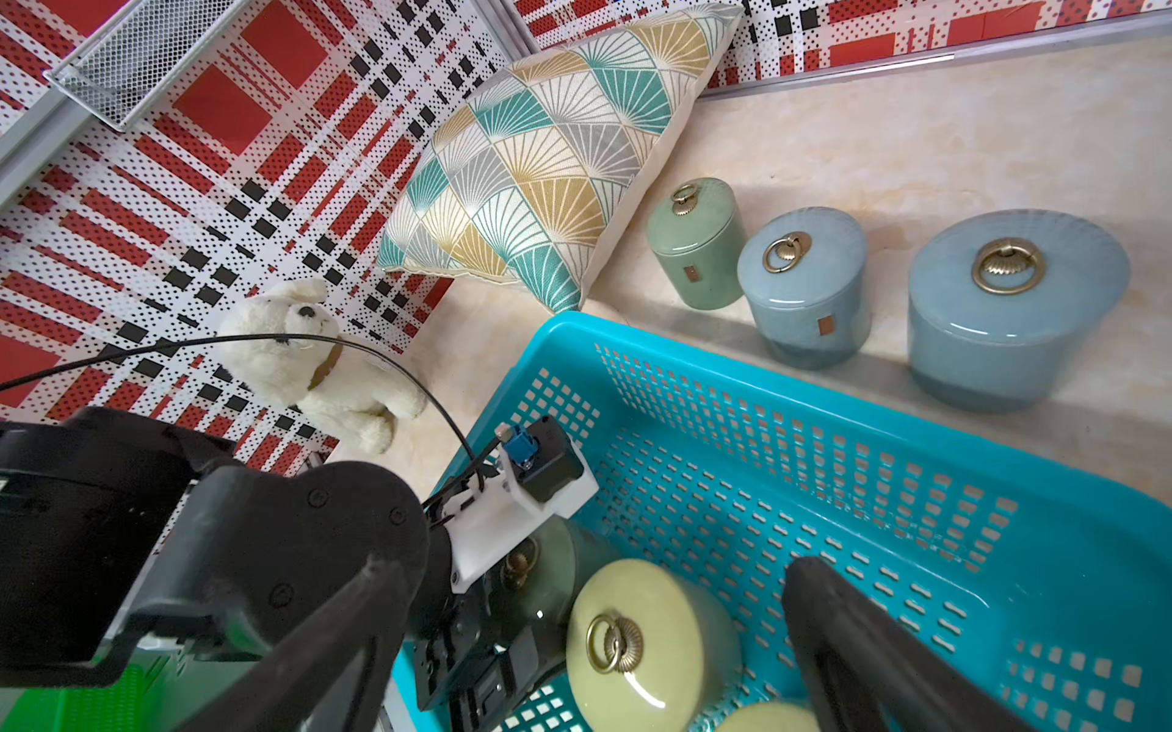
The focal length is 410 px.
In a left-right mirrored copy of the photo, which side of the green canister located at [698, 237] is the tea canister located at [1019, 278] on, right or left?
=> left
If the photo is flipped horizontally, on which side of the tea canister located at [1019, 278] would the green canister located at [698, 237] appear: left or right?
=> right
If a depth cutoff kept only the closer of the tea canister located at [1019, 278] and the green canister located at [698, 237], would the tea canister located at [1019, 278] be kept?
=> yes
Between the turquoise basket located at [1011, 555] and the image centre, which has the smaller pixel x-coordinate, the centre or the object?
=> the centre
